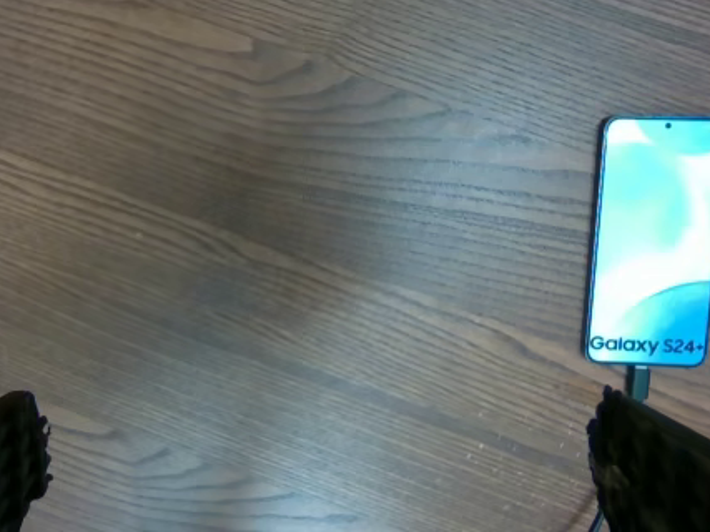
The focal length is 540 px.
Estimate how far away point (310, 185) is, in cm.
35.3
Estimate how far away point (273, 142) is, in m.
0.352
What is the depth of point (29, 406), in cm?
9.2
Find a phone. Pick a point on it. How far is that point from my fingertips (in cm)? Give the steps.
Where the fingertips would meet: pixel (298, 425), depth ≈ 9.5 cm
Phone: pixel (665, 152), depth ≈ 32.9 cm
Forward = object depth − fingertip depth = 32.9 − 9.5 = 23.4 cm
Right of the fingertips ≈ 22.3 cm
Down from the fingertips ≈ -8.4 cm
Distance = √(forward² + right² + down²) = √(23.4² + 22.3² + (-8.4)²) = 33.4 cm
